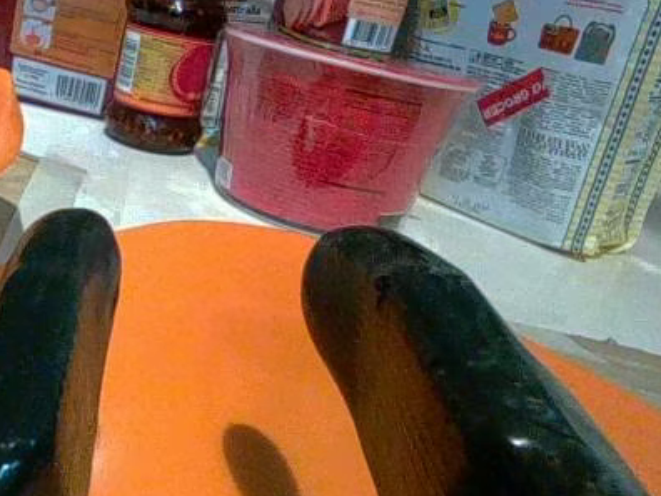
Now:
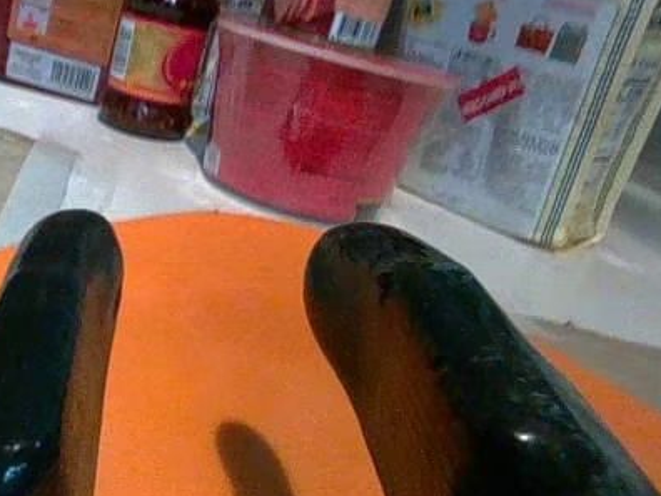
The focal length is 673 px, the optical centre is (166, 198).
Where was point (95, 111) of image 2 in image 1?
[102, 125]
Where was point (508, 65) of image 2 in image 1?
[531, 67]
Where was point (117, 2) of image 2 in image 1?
[122, 13]
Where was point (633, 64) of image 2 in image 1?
out of view
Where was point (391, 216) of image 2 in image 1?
[412, 226]
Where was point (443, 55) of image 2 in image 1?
[461, 59]
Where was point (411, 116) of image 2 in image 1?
[430, 122]
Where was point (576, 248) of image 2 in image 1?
[608, 255]
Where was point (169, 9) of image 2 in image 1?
[175, 18]
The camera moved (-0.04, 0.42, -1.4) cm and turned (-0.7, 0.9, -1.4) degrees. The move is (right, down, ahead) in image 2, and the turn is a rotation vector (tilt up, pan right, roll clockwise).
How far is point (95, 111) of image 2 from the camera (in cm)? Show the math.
Same point in image 1: (102, 125)
Lens distortion: small
Without the rotation = (102, 125) rotated by (0.7, -0.9, 1.4) degrees = (93, 115)
Parallax in y = 115 - 111 = 4 px, too small to triangulate
Estimated depth ≈ 46.1 cm
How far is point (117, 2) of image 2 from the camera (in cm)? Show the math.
Same point in image 1: (122, 13)
Lens distortion: small
Without the rotation = (122, 13) rotated by (0.7, -0.9, 1.4) degrees = (116, 3)
Parallax in x = 116 - 117 = -1 px, too small to triangulate
Estimated depth ≈ 44.0 cm
